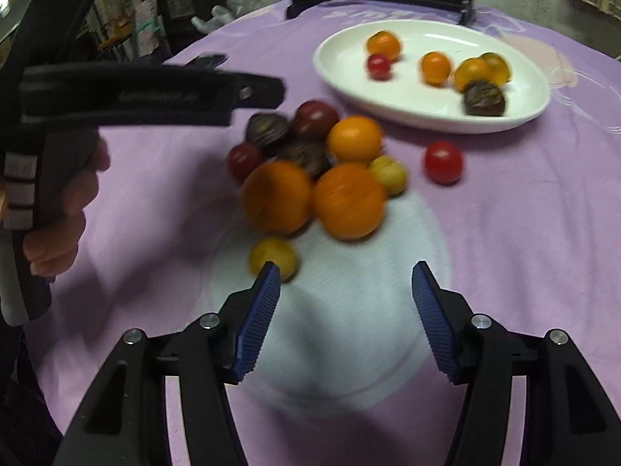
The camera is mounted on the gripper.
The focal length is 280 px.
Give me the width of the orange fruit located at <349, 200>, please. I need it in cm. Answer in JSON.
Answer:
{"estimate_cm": 4.0}
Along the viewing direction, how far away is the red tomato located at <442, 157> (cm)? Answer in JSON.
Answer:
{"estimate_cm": 18.3}
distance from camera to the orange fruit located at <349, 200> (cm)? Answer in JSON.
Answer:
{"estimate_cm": 15.1}
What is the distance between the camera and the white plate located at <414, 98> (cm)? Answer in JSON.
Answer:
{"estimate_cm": 25.3}
